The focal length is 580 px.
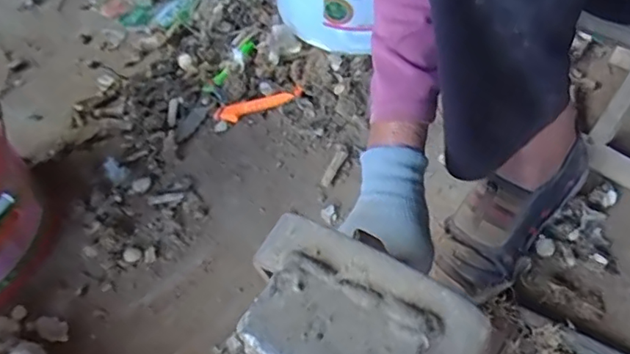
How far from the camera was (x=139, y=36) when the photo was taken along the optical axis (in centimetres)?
90.0

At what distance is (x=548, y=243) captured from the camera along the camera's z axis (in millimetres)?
588

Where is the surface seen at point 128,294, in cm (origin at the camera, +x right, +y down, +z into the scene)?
(-19.8, 12.5, 62.6)

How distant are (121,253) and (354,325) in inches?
21.76

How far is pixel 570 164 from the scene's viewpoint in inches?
22.07

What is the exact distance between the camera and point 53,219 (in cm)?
66.9

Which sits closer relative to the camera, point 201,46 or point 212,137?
point 212,137

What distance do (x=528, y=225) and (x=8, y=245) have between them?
52.9 centimetres

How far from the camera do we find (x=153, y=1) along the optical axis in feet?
3.080

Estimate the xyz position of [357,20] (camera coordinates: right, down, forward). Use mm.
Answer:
(55, -200, 734)

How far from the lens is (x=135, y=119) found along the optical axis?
30.21 inches

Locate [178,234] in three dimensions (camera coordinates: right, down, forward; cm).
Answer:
(-15.4, 6.6, 66.6)

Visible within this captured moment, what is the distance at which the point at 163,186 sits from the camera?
0.709 meters

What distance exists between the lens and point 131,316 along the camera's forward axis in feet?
2.008

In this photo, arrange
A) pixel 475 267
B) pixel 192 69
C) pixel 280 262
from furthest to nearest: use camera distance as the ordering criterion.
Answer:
pixel 192 69, pixel 475 267, pixel 280 262

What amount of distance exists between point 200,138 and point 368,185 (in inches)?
14.38

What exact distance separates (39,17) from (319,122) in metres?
0.560

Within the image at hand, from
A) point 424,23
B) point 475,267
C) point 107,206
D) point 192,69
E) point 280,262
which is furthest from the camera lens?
point 192,69

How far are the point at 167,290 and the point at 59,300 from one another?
4.59 inches

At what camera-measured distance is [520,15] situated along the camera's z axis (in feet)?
1.123

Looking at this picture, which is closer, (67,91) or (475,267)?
(475,267)

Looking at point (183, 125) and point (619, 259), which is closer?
point (619, 259)

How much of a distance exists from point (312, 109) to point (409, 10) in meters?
0.325
